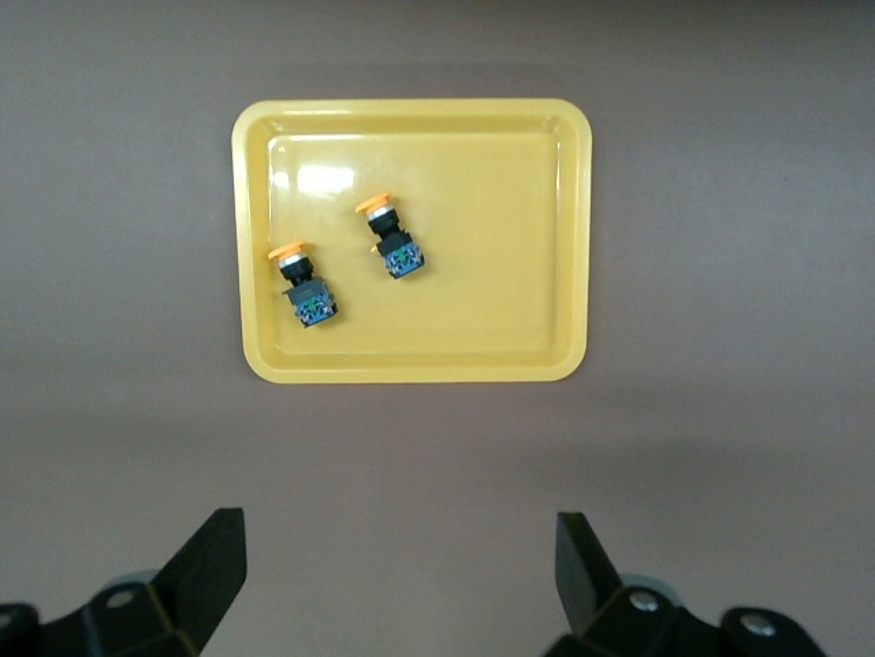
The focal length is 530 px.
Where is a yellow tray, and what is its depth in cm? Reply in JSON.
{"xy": [484, 177], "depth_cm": 51.9}
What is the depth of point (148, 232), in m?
0.525
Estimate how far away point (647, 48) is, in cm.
50.4
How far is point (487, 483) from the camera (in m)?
0.560
